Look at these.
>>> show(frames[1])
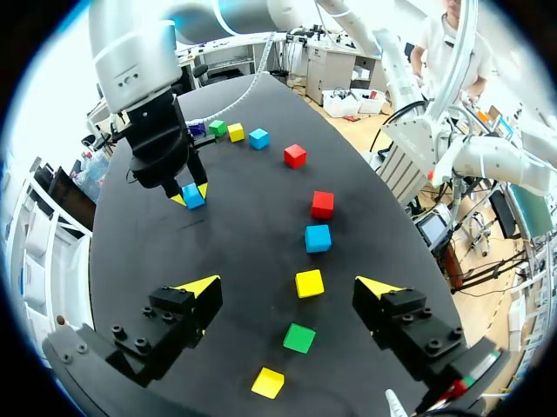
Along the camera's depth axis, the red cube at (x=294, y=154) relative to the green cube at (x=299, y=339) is farther.
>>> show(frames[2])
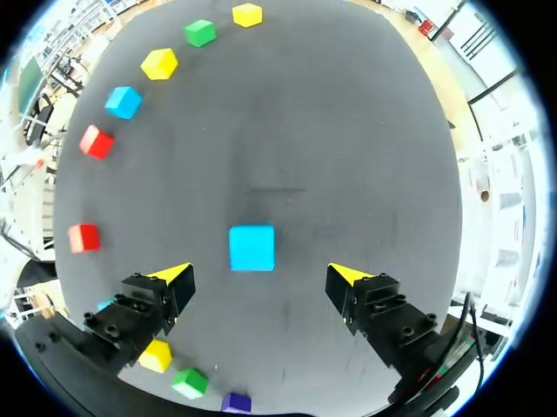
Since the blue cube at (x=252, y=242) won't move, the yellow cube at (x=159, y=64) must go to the right in the image to meet it.
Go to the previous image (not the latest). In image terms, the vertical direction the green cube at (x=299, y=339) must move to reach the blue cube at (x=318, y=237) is up.
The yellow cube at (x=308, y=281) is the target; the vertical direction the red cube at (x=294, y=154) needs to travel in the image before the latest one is down.
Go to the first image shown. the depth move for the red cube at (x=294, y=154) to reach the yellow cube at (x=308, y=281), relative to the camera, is closer
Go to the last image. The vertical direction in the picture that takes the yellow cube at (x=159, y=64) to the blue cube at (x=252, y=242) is down.
